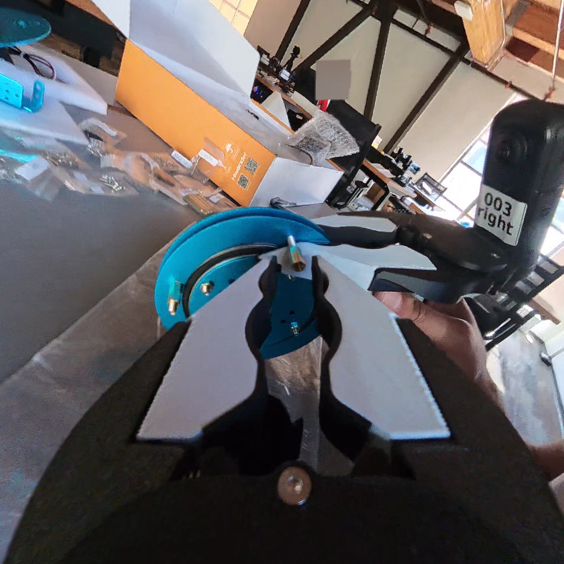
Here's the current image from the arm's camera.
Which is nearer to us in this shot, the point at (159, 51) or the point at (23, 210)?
point at (23, 210)

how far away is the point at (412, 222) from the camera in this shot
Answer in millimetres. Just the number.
214

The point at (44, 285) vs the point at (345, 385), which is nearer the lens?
point at (345, 385)

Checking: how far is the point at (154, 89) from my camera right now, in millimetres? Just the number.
458

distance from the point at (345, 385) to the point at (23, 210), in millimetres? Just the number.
271

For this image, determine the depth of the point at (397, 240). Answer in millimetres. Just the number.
216

